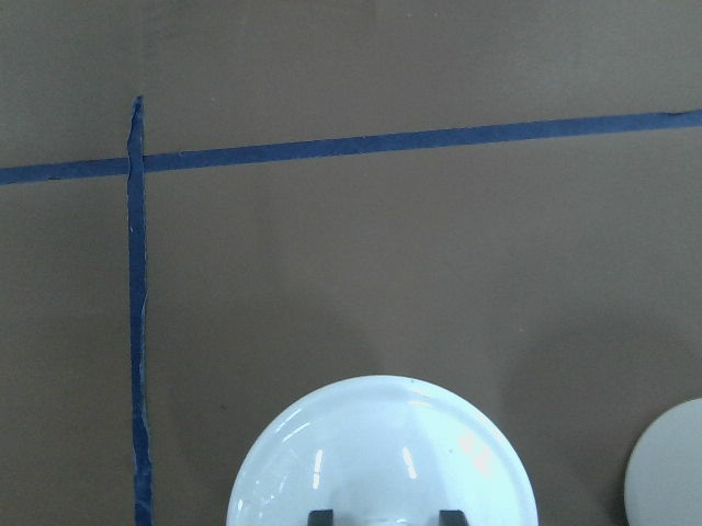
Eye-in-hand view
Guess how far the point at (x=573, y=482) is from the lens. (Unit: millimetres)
257 mm
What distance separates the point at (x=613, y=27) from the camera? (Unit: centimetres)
28.5 cm
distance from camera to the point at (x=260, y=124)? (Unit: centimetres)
28.4 cm
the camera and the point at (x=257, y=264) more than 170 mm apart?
Yes
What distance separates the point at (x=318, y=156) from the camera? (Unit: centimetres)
28.0 cm
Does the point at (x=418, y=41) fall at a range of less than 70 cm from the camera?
Yes
